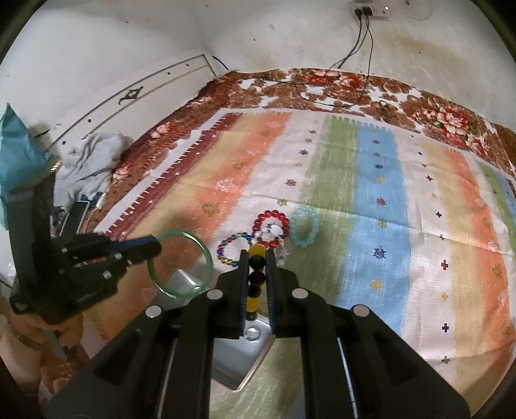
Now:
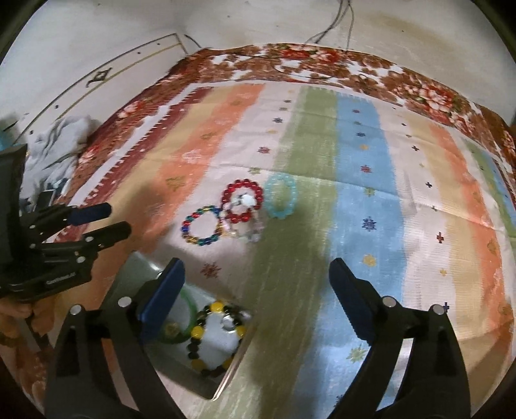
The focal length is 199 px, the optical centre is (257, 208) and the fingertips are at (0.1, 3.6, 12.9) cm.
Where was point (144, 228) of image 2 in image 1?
[182, 249]
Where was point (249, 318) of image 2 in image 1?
[269, 330]
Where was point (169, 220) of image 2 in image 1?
[206, 243]
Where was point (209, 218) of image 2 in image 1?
[241, 243]
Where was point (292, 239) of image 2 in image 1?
[311, 265]
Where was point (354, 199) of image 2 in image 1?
[368, 230]
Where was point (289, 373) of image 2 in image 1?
[298, 376]
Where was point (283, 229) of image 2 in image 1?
[304, 256]
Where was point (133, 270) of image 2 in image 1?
[176, 284]
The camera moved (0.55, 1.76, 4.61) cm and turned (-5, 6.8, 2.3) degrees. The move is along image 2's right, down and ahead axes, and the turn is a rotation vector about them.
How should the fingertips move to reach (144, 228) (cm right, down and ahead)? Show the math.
In image 1: (182, 249)
Lens distortion: too large to triangulate
Depth by eye ≈ 26.9 cm
Right of the camera ≈ -17.4 cm
Down from the camera ≈ 3.1 cm
From the fingertips = (right, down, depth) - fingertips = (-17.4, 3.1, 26.9) - (0.1, 3.6, 12.9) = (-17.5, -0.5, 14.0) cm
Between the fingers? no
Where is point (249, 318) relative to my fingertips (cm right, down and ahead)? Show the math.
In image 1: (269, 330)
Lens distortion: too large to triangulate
Depth by eye ≈ 19.2 cm
Right of the camera ≈ -1.0 cm
Down from the camera ≈ 12.0 cm
From the fingertips = (right, down, depth) - fingertips = (-1.0, 12.0, 19.2) - (0.1, 3.6, 12.9) = (-1.1, 8.4, 6.3) cm
Between the fingers? no
